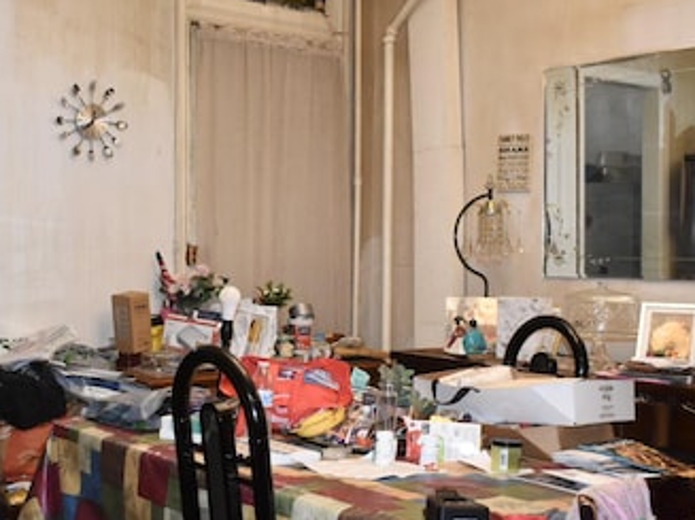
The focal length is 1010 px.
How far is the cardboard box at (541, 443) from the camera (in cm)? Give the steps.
Edge pixels: (483, 437), (615, 436)
Physical span ~ 34.6 cm
Span in pixels = sqrt((615 - 483)**2 + (437 - 436)**2) = 132 px
Distance from the camera = focal length * physical span / span in pixels = 1010 * 34.6 / 132 = 264.7 cm
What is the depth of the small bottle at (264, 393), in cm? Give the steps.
Edge pixels: (263, 359), (267, 418)
Physical span ~ 16.8 cm
Span in pixels = sqrt((267 - 263)**2 + (418 - 359)**2) = 59 px
Distance from the camera = focal length * physical span / span in pixels = 1010 * 16.8 / 59 = 287.6 cm
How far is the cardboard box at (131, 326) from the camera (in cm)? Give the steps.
Edge pixels: (130, 290), (133, 354)
Physical span ~ 26.8 cm
Span in pixels = sqrt((133 - 130)**2 + (354 - 290)**2) = 64 px
Distance from the camera = focal length * physical span / span in pixels = 1010 * 26.8 / 64 = 422.9 cm
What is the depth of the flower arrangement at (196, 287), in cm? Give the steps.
Edge pixels: (158, 282), (229, 282)
Physical span ~ 31.1 cm
Span in pixels = 229 - 158 = 71 px
Distance from the camera = focal length * physical span / span in pixels = 1010 * 31.1 / 71 = 442.4 cm
